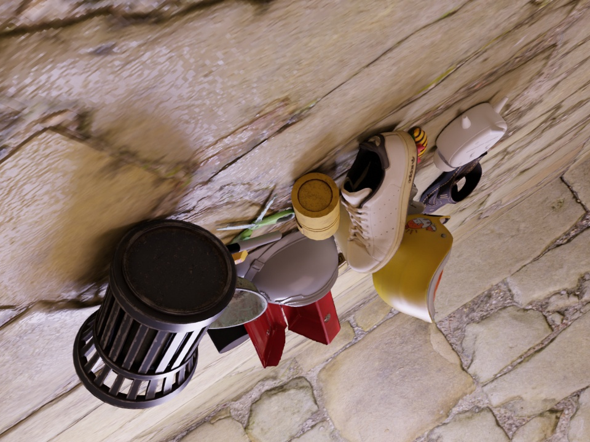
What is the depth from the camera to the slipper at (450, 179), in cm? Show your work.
Edges: (423, 213), (486, 152)
Real size across the line of sight ~ 20.5 cm
Size in pixels = sqrt((486 - 423)**2 + (213 - 152)**2) = 88 px
Focal length ~ 560 px
Distance = focal length * real size / size in pixels = 560 * 20.5 / 88 = 130.5 cm
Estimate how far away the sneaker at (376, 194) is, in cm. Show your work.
Edges: (388, 131), (364, 273)
Real size across the line of sight ~ 22.0 cm
Size in pixels = sqrt((388 - 364)**2 + (273 - 131)**2) = 144 px
Distance = focal length * real size / size in pixels = 560 * 22.0 / 144 = 85.6 cm
